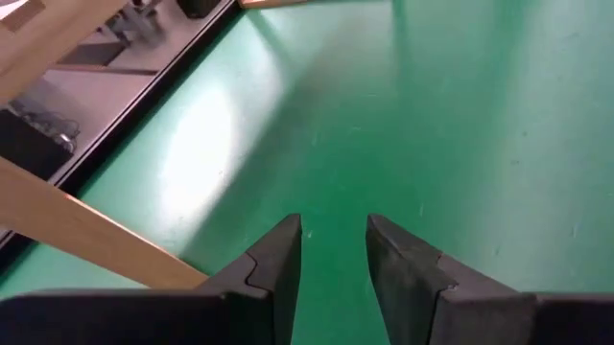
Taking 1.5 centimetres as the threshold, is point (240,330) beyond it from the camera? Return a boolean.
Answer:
true
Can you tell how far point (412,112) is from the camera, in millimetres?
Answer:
239 millimetres
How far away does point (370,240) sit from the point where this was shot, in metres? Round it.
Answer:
0.10 metres
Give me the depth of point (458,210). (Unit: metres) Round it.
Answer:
0.18 metres
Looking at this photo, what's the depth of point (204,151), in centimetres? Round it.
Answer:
31 centimetres
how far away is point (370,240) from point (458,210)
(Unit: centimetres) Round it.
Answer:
11 centimetres
